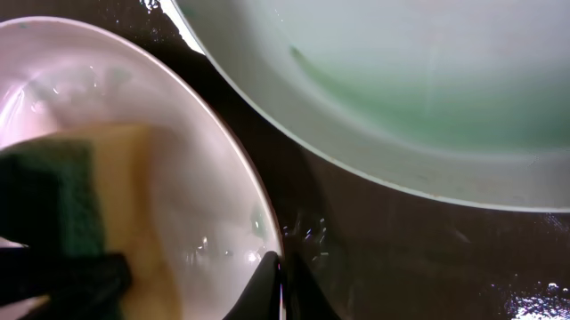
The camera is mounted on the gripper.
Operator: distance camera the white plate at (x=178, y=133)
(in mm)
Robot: Around 112 millimeters.
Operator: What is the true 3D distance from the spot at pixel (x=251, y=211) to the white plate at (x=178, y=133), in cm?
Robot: Around 4.1 centimeters.
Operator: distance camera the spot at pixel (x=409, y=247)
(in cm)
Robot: The depth is 10.0 centimeters.
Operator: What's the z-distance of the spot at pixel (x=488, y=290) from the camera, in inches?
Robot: Around 3.7 inches.
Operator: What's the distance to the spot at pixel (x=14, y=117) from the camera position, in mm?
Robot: Depth: 136 millimeters.
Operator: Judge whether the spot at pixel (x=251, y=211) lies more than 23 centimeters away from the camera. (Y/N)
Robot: N
